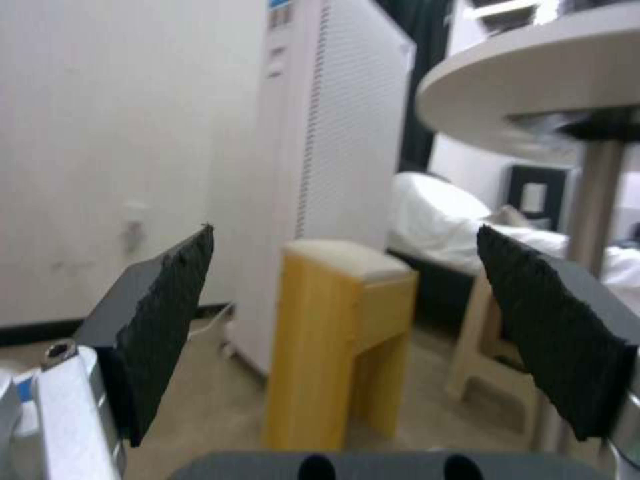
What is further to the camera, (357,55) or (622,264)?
(622,264)

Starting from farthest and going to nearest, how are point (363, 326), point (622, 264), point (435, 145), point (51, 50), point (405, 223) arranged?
point (435, 145), point (405, 223), point (622, 264), point (51, 50), point (363, 326)

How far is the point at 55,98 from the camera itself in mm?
1027

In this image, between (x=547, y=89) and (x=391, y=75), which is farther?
(x=391, y=75)

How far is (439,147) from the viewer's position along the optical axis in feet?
9.574

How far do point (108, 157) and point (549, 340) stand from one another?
1369 millimetres

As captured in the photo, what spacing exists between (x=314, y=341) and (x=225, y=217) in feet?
3.032

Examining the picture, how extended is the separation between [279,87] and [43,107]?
74.1 cm

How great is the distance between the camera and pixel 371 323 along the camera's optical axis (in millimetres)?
767

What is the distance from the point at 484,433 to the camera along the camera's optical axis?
113.8 cm

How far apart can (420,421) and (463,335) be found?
0.401 m

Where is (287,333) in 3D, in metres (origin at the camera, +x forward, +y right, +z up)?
(0.827, -0.088, -0.181)

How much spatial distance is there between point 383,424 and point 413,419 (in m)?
0.175

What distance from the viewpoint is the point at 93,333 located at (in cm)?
7.5

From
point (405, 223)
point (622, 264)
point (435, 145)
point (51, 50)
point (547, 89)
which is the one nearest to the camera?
point (547, 89)

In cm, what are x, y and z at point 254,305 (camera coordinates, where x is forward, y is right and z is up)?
(114.6, -23.8, -17.6)

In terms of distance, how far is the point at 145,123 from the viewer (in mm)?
1223

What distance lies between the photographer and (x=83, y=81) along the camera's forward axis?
42.21 inches

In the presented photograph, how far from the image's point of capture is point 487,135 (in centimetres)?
79.8

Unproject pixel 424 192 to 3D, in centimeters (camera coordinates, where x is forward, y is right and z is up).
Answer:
(215.0, 68.4, 23.5)

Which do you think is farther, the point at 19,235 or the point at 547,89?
the point at 19,235

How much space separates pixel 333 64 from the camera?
1.003 metres

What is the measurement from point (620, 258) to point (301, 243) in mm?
1391
